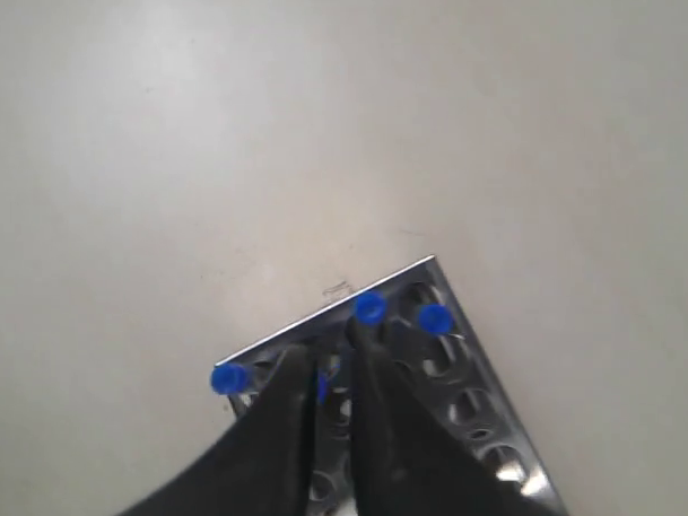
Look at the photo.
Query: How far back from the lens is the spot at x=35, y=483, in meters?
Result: 0.321 meters.
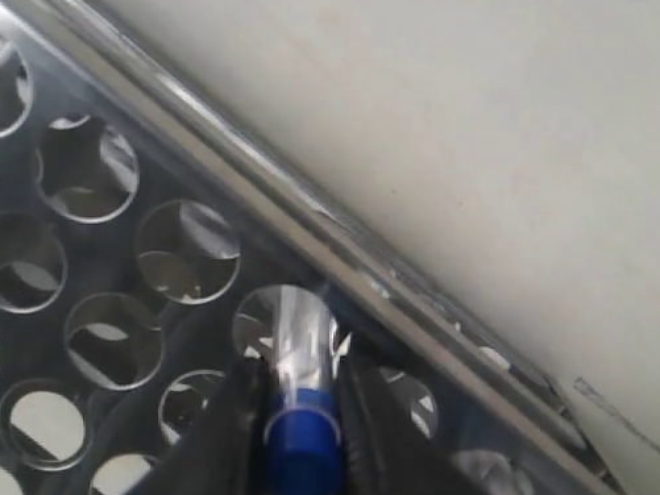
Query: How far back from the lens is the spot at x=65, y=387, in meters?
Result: 0.139 meters.
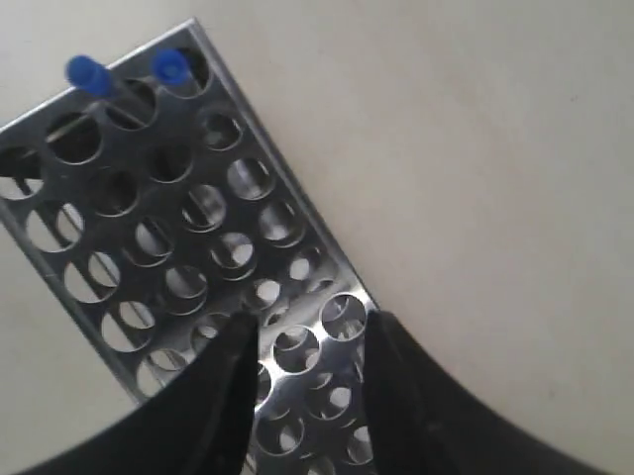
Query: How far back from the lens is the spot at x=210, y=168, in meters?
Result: 0.209 meters.
